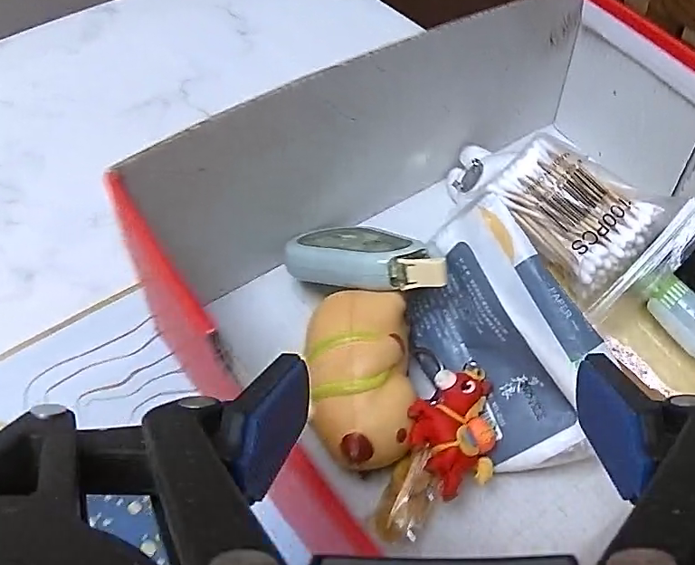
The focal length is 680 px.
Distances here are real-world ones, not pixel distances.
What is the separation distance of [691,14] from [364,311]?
1.715 feet

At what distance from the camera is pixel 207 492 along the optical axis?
0.264ft

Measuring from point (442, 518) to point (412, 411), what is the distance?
52 mm

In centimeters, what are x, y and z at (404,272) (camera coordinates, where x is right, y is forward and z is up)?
(2.3, 27.8, 0.4)

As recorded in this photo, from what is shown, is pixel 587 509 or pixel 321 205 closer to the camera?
pixel 587 509

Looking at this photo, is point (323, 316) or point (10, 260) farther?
point (10, 260)

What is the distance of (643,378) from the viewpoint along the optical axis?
0.291m

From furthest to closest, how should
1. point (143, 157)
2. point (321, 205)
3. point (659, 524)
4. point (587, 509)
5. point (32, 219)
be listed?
point (32, 219)
point (321, 205)
point (587, 509)
point (143, 157)
point (659, 524)

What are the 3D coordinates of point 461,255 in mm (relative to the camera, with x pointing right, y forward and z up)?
(49, 288, 11)

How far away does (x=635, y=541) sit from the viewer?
64 mm

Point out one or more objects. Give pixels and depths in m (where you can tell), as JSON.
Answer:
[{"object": "small red cartoon figure keychain", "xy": [455, 422], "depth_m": 0.268}, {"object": "cream clasp", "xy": [423, 272], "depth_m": 0.276}, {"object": "yellow-green band", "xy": [362, 385]}, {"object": "red-edged white cardboard box", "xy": [352, 145], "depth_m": 0.326}, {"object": "pale green tube", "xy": [690, 327], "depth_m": 0.283}]

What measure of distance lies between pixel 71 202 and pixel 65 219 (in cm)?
1.4

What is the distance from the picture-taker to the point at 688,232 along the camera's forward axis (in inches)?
11.19

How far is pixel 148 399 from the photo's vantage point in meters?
0.313

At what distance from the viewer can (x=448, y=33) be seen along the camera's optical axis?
31.1 cm

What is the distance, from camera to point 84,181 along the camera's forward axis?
39.6 centimetres

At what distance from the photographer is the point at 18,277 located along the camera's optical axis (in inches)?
13.88

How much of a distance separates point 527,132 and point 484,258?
0.562ft
